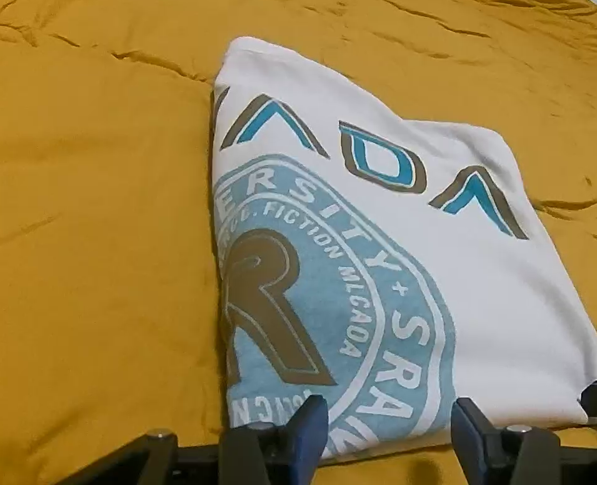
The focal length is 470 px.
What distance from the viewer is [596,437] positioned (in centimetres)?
21.2

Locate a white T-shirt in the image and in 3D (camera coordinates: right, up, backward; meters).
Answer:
(390, 237), at (0.048, 0.003, -0.241)

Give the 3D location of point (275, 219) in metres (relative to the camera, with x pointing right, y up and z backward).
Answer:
(-0.010, 0.010, -0.205)

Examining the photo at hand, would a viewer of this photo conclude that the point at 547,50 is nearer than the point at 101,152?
No

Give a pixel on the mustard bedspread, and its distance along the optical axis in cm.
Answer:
(34,187), 22.8 cm

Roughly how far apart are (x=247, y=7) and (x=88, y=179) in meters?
0.425

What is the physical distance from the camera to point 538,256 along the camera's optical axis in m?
0.275

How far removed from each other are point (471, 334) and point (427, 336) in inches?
1.10

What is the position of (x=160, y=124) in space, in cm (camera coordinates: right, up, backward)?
(-9.9, 8.4, -31.7)

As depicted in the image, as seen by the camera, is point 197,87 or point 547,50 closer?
point 197,87

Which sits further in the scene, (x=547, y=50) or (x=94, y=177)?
(x=547, y=50)

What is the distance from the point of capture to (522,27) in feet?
4.039

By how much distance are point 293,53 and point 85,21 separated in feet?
0.733

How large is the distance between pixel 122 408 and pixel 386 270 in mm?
131

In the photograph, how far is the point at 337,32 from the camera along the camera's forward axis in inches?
23.55

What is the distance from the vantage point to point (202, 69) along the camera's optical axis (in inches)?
15.49

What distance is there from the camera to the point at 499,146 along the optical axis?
0.361 m

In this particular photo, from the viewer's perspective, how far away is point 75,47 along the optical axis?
14.23 inches

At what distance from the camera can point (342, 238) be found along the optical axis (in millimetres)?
216
